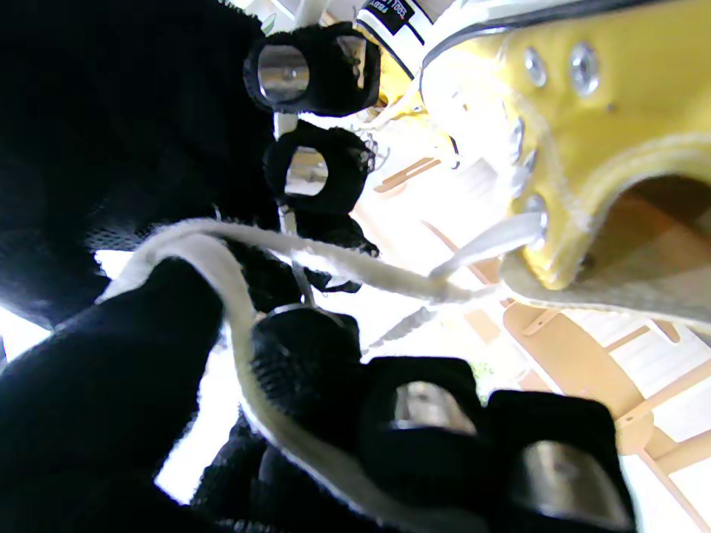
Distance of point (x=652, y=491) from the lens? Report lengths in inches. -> 13 inches
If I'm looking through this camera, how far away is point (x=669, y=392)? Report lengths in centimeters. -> 35 centimeters
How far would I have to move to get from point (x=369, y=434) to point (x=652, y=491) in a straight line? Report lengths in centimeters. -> 40 centimeters
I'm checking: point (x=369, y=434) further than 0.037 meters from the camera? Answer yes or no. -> yes
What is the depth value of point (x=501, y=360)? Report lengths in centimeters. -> 42 centimeters
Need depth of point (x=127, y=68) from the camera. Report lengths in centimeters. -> 11 centimeters
